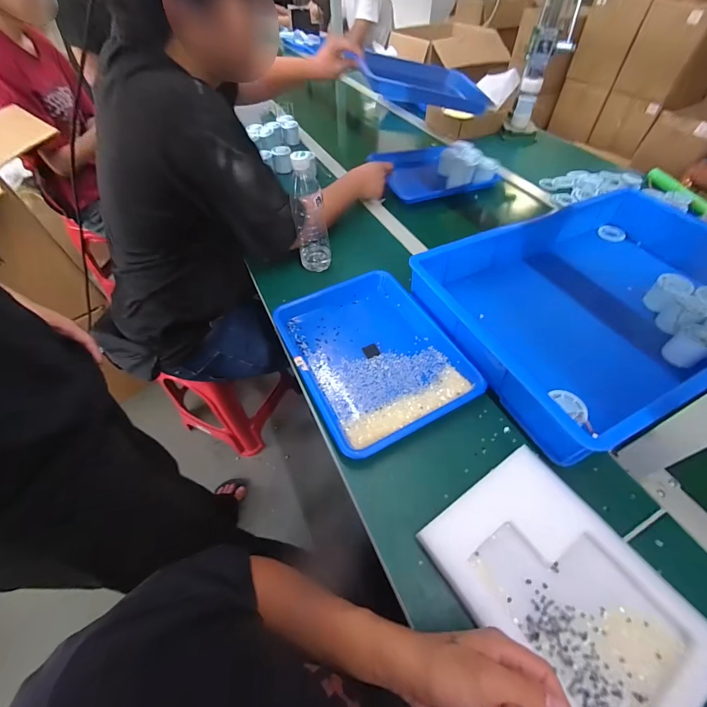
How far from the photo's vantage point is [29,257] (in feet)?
3.031

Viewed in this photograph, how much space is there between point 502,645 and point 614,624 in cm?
15.5

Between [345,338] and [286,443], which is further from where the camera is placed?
[286,443]

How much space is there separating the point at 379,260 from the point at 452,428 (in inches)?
16.78

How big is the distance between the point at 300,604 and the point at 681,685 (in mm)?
366

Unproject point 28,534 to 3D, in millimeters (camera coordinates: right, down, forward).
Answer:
(-373, 209, 393)

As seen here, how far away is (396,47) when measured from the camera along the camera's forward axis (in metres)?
1.701

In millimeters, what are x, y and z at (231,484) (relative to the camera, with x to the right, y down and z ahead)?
(-404, 438, 1114)

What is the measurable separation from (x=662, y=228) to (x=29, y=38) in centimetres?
179.0

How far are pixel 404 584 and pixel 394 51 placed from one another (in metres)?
2.273

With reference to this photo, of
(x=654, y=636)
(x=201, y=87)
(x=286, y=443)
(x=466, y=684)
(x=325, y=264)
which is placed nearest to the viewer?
(x=466, y=684)

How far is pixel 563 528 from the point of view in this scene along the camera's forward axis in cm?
37.5

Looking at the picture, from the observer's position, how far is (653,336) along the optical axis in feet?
1.865

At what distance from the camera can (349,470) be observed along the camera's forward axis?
0.447 metres

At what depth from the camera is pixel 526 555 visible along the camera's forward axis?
0.366m

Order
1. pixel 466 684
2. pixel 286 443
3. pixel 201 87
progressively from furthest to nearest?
pixel 286 443 > pixel 201 87 > pixel 466 684

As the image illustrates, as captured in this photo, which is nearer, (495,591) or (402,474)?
(495,591)

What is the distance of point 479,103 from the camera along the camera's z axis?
87.9 centimetres

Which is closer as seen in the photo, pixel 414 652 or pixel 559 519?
pixel 414 652

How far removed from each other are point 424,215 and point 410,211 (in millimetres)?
52

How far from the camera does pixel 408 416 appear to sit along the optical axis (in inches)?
19.49

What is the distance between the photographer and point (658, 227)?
0.695 m

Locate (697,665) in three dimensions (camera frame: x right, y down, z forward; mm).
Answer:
(328, 297, 299)
